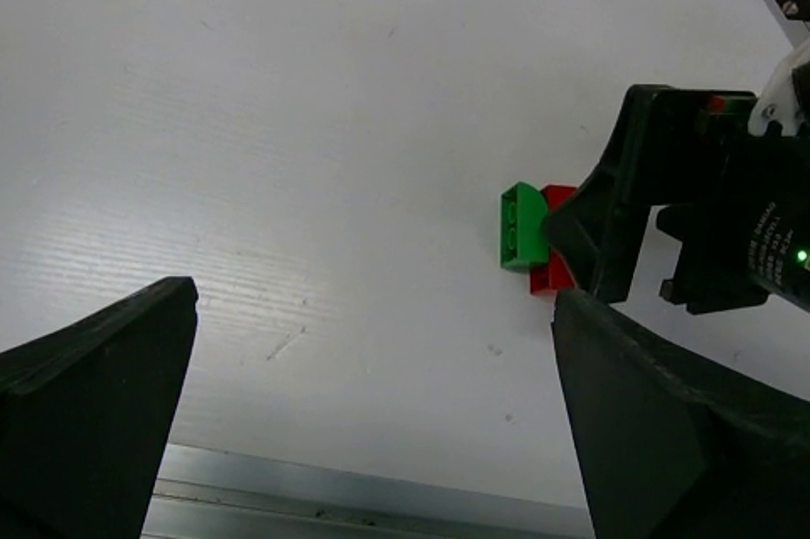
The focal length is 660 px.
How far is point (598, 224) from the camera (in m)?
0.317
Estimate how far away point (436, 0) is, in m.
0.439
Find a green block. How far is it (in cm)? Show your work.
Pixel: (522, 240)
Edges: (524, 182), (524, 270)
Size in the image = 270 - 182 = 88 px
True size: about 5.2 cm
Distance = focal length * true size / size in the image = 660 * 5.2 / 88 = 39.0 cm
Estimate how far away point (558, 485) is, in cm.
39.0
